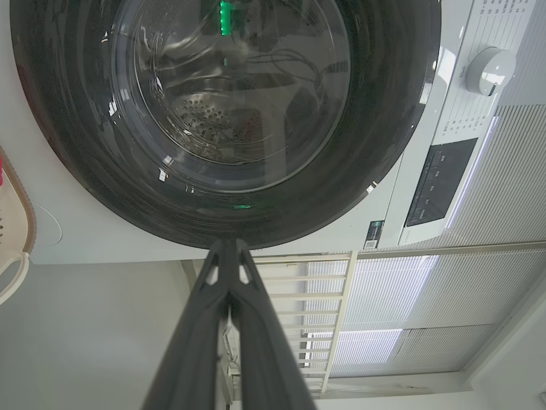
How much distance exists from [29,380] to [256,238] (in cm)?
64.8

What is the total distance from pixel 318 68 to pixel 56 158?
0.403 metres

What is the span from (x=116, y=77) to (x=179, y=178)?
169mm

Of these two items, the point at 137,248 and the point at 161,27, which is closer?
the point at 161,27

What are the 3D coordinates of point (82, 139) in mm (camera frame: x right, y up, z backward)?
(-260, 91, -348)

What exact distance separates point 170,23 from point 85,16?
99 millimetres

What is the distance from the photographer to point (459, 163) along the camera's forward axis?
0.434 metres

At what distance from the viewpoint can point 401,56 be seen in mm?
327

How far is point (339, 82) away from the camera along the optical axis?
0.372 m

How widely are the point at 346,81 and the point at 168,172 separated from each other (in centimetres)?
29.2

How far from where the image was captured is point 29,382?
53.5 cm

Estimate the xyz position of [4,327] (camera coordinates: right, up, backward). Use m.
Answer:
(-0.545, -0.249, -0.468)

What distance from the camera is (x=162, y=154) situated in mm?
424

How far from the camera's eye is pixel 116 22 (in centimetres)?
32.3

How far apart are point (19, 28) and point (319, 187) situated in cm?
43.3

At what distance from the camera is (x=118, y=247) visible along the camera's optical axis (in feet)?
1.513

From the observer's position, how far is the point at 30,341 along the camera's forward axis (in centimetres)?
53.9

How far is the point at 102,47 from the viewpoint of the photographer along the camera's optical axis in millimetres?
325

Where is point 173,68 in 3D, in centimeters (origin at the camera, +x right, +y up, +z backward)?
(-13.6, 18.8, -36.7)
